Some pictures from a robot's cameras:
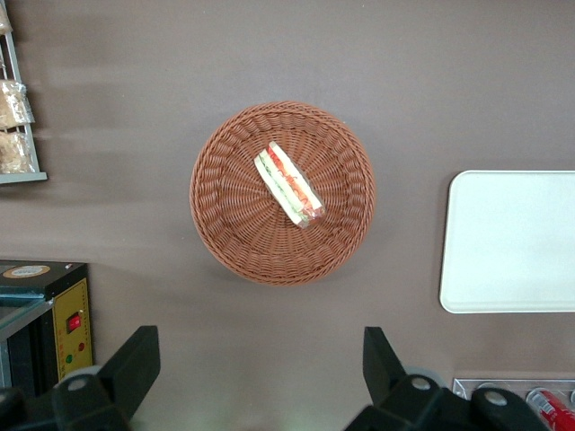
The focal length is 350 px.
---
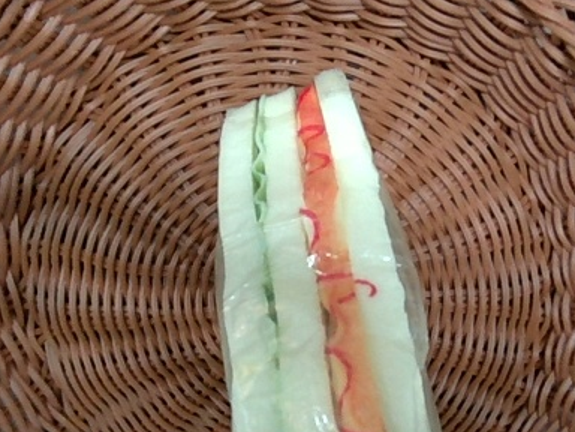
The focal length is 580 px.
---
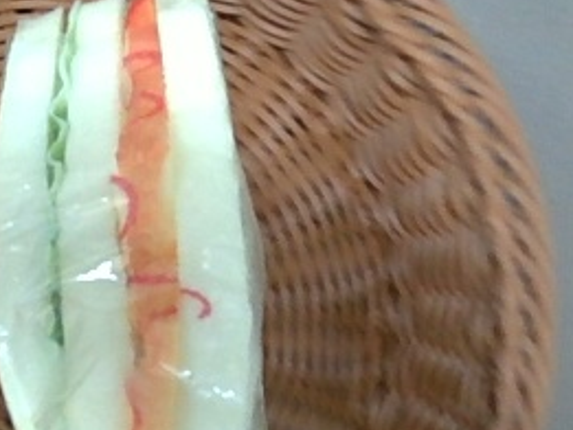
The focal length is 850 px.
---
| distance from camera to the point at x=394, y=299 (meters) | 0.285 |
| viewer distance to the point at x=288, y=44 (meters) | 0.267 |
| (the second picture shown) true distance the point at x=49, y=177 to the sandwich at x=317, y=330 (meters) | 0.151 |
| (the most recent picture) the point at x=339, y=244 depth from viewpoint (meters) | 0.283 |
